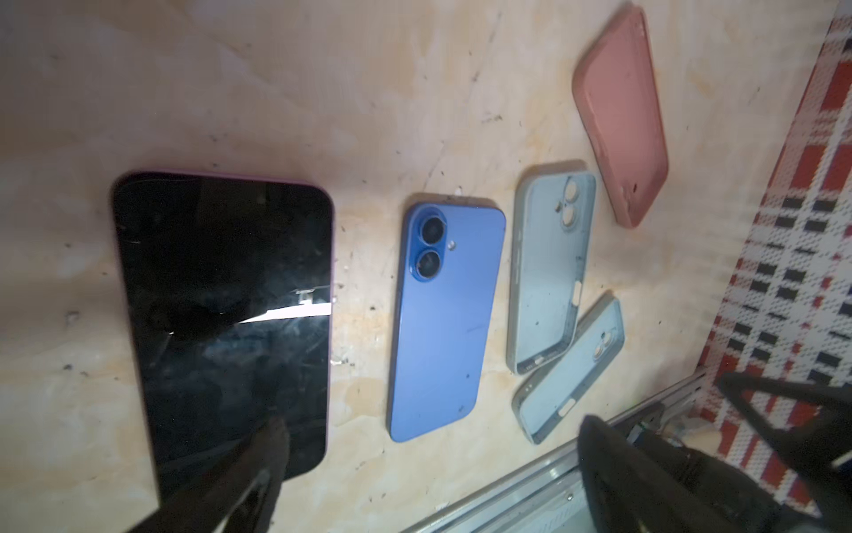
Q: Which vertical direction in the image leads the gripper away from the pink phone case at [617, 101]?
A: down
Q: Which side should the gripper move toward to increase its distance from the blue phone at [451, 236]?
A: left
Q: Toward which side of the frame must the blue phone at [451, 236] be moved to get to the pink phone case at [617, 101]? Say left or right.
A: right
Q: Toward the pink phone case at [617, 101] in the image: is the blue phone at [451, 236] moved up or down?
A: up
